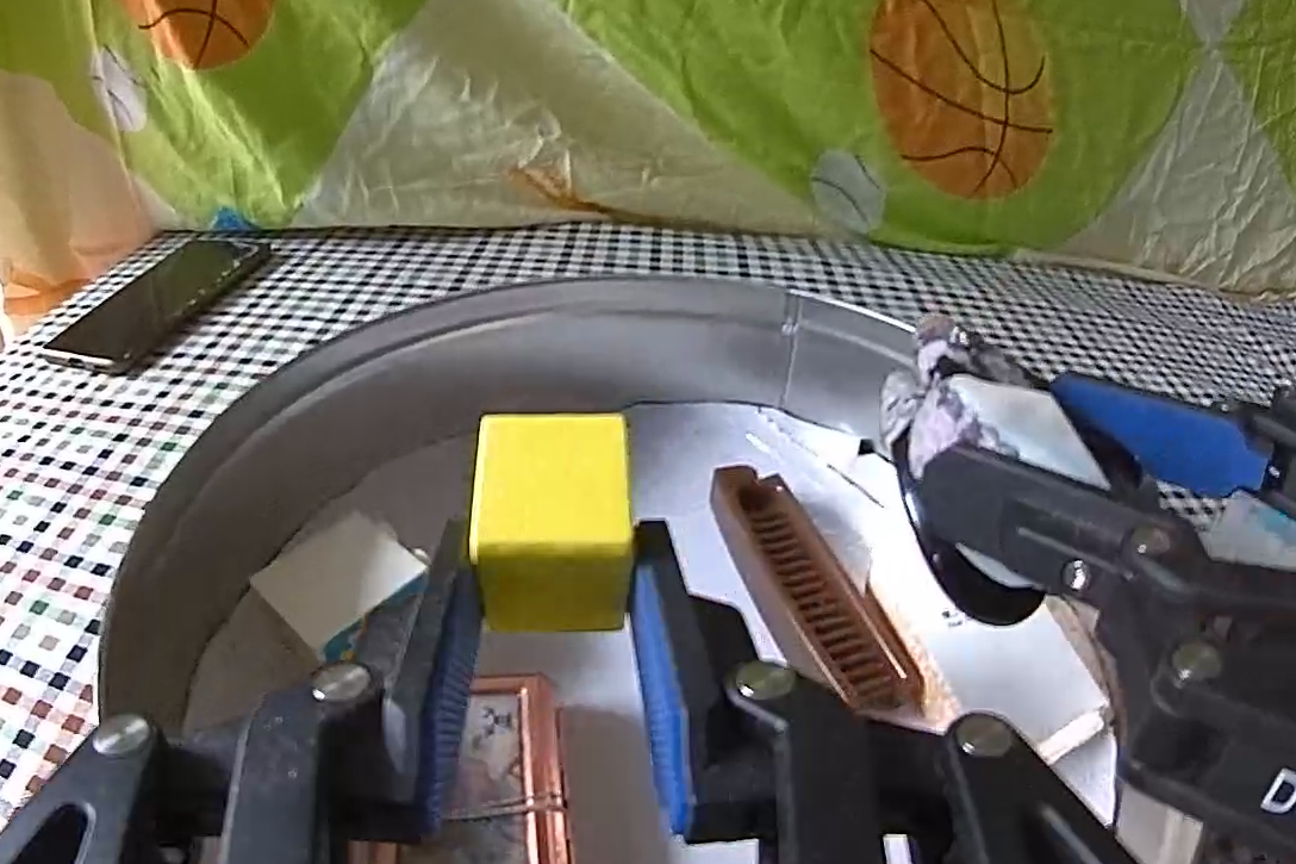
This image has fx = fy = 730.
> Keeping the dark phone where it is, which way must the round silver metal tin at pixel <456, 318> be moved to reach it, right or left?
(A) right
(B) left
(B) left
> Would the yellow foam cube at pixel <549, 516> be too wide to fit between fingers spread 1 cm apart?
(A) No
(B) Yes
(B) Yes
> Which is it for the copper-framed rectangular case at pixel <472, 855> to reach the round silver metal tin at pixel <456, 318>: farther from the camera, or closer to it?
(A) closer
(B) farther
(B) farther
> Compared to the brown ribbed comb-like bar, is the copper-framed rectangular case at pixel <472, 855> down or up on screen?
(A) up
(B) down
(B) down
